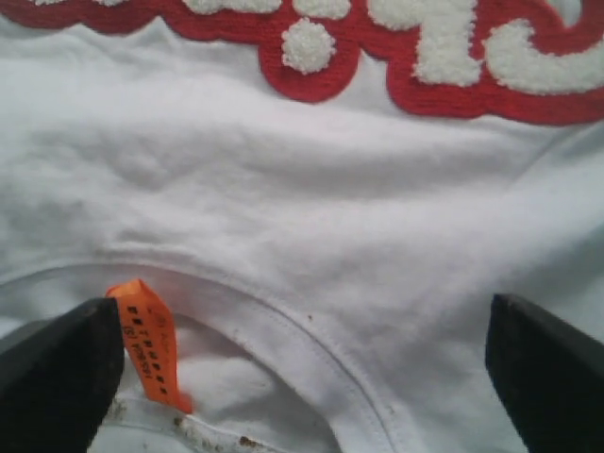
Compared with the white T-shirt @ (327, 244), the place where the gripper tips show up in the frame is lower.
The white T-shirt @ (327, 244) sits 0.046 metres from the gripper's fingertips.
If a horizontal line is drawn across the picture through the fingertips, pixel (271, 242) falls above it.
